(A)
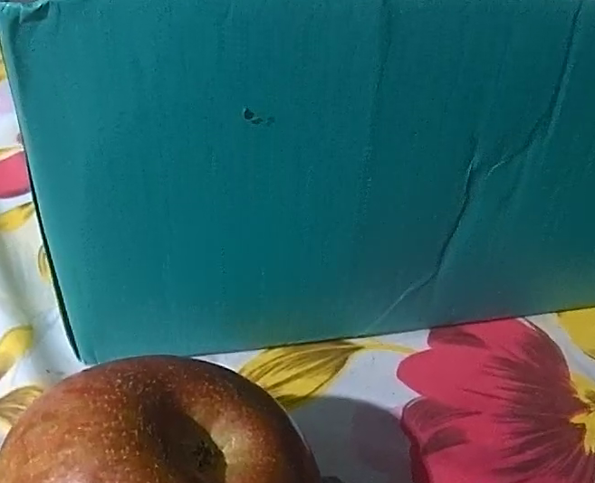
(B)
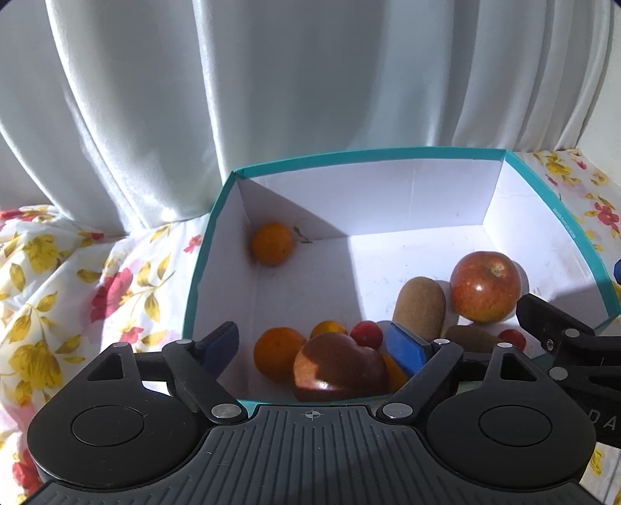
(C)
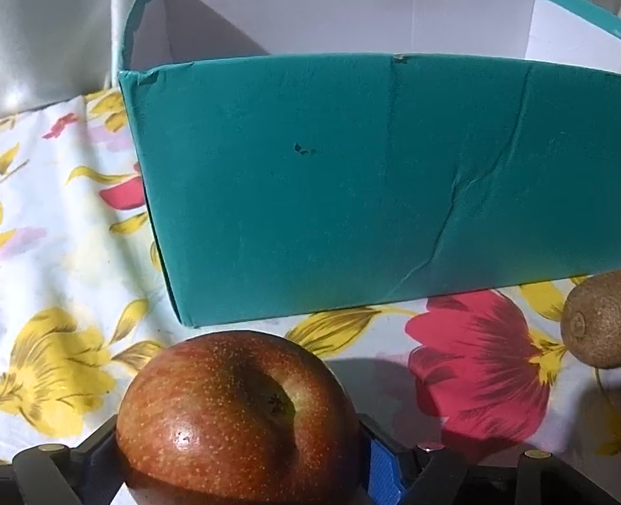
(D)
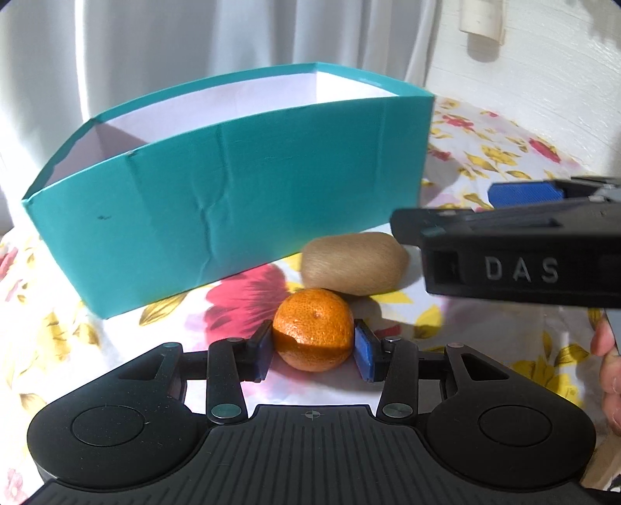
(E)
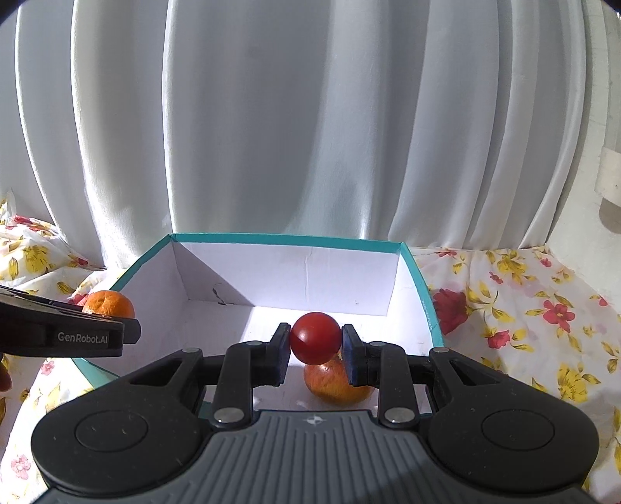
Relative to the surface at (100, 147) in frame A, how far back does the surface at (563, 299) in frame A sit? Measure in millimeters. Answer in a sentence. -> Relative to the surface at (100, 147) in frame A, the surface at (563, 299) in frame A is further back by 74 mm.
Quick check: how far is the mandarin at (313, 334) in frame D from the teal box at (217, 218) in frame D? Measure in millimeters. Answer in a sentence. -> As the crow flies, the mandarin at (313, 334) in frame D to the teal box at (217, 218) in frame D is 91 mm.
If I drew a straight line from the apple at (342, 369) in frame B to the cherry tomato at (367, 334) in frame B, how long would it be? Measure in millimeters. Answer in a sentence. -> The direct distance between the apple at (342, 369) in frame B and the cherry tomato at (367, 334) in frame B works out to 54 mm.
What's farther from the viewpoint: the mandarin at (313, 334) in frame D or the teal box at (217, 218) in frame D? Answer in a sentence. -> Depth comparison of the mandarin at (313, 334) in frame D and the teal box at (217, 218) in frame D: the farther is the teal box.
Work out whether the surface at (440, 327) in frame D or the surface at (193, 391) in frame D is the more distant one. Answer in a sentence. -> When the surface at (440, 327) in frame D and the surface at (193, 391) in frame D are compared by camera distance, the farther is the surface at (440, 327) in frame D.
